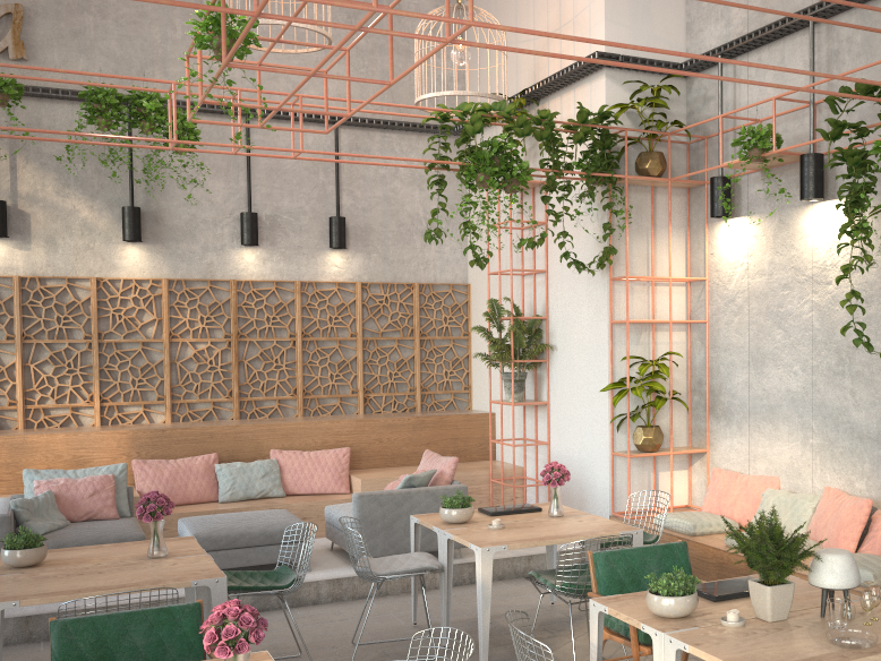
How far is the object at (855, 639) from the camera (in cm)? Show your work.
Endpoints: (826, 635), (878, 639)
Real span ≈ 22.3 cm
Span in pixels = √((878 - 826)² + (639 - 635)²) = 52 px
Focal length ≈ 1000 px
Distance from the camera = focal length × real span / span in pixels = 1000 × 22.3 / 52 = 428.8 cm
